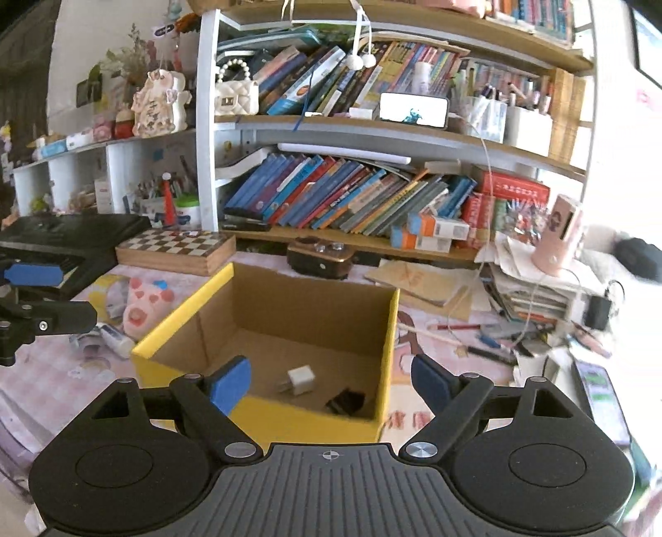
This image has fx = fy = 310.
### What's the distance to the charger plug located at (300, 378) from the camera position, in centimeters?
36.1 centimeters or so.

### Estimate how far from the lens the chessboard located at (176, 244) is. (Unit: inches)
Approximately 25.5 inches.

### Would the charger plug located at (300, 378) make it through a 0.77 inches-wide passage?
no

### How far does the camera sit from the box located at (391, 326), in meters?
About 0.323 meters from the camera.

